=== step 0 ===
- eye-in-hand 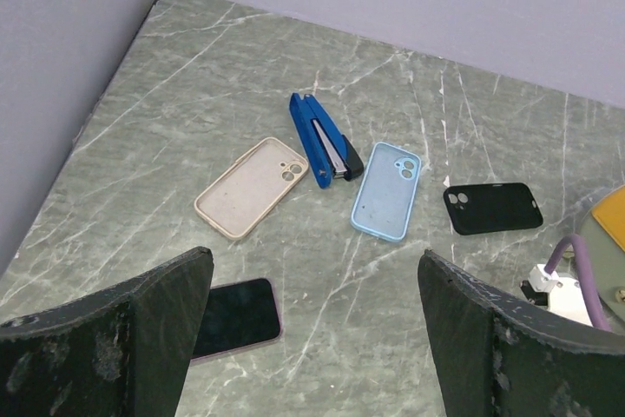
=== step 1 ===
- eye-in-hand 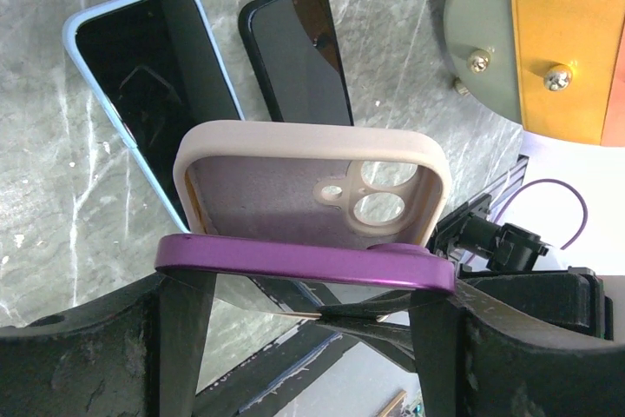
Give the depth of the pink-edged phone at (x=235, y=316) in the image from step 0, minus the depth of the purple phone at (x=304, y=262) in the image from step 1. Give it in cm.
31.4 centimeters
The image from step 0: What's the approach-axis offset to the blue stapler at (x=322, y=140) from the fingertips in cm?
32.5 centimeters
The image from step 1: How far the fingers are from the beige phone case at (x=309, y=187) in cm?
5.0 centimeters
